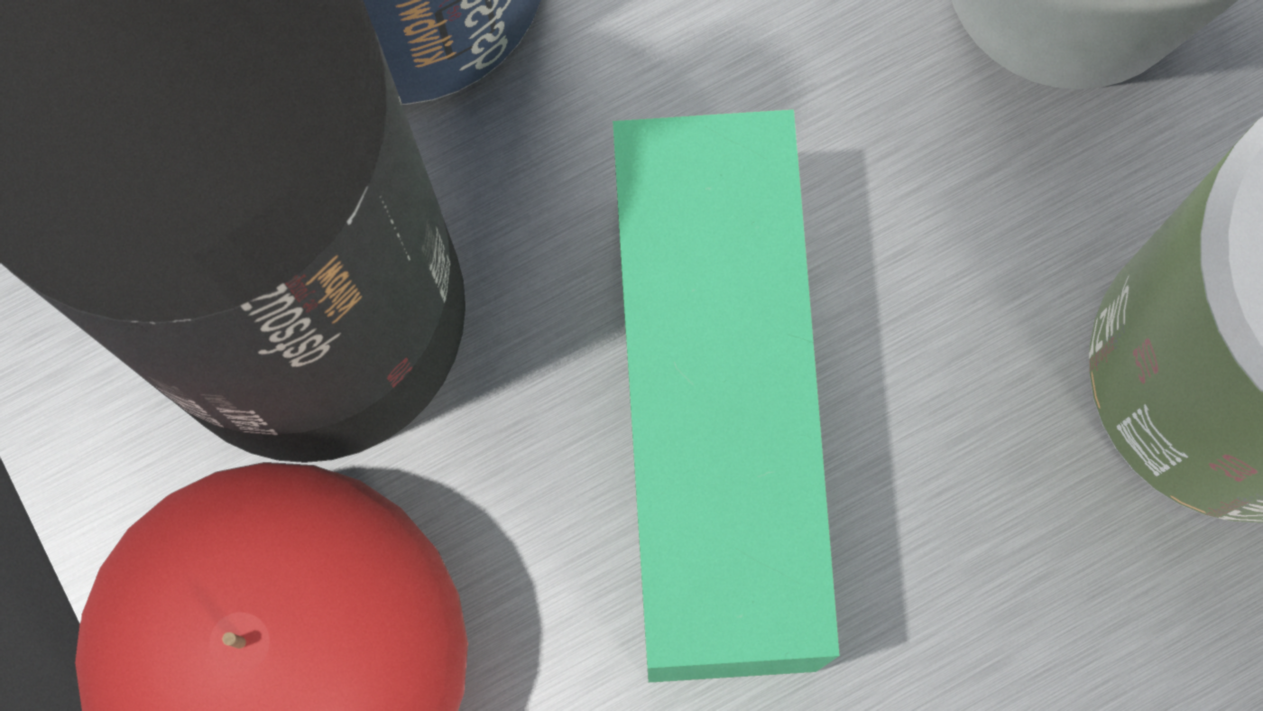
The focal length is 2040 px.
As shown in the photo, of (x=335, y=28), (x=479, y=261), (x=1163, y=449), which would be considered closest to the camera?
(x=335, y=28)

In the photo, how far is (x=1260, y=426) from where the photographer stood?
0.395 m

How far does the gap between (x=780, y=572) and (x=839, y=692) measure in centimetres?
6.6

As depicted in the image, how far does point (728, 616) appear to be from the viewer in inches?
16.44

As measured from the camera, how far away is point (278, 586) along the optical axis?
405 mm

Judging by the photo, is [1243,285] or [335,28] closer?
[335,28]

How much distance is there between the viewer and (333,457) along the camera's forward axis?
483 millimetres

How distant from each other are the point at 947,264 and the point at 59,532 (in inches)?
8.75

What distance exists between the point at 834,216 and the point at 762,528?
10.6 centimetres

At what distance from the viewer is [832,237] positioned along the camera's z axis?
0.496 meters

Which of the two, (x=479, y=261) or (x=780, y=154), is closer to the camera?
(x=780, y=154)

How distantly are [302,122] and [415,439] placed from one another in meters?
0.192

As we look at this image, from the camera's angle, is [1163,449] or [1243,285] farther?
[1163,449]

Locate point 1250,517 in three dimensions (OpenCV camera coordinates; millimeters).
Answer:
(142, 37, 468)

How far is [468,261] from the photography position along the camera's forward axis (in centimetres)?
49.6

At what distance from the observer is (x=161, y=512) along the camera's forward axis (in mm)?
423

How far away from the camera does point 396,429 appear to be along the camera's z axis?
48.4 cm

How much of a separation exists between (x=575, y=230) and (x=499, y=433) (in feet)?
0.175

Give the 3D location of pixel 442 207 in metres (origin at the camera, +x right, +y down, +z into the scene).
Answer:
(-0.046, -0.036, 0.499)

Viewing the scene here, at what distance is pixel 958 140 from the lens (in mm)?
501

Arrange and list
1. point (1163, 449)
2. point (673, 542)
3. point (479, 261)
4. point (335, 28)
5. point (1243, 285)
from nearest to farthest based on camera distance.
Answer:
point (335, 28) → point (1243, 285) → point (673, 542) → point (1163, 449) → point (479, 261)

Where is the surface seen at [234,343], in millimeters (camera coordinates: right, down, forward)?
(-70, -2, 360)

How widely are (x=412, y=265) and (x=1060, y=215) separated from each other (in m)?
0.176
